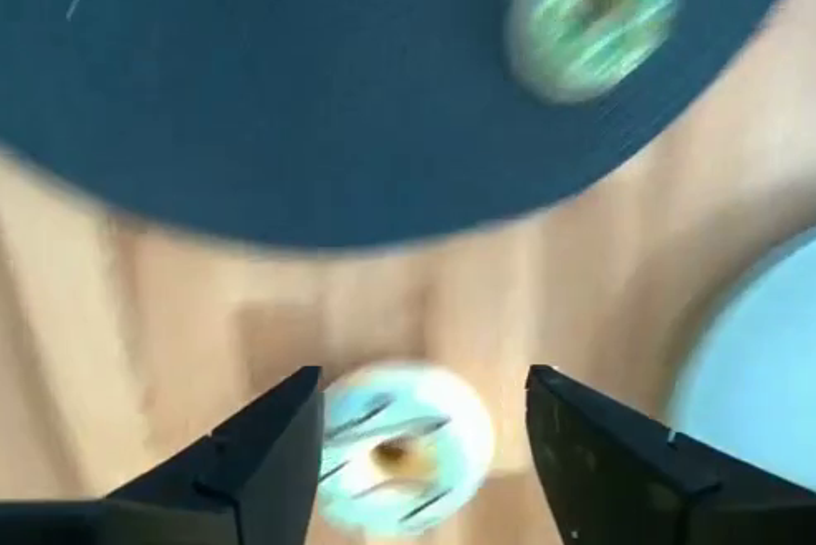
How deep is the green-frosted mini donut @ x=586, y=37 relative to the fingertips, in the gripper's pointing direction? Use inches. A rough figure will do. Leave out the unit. 4
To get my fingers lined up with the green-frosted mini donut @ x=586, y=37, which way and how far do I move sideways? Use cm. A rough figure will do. right: 6
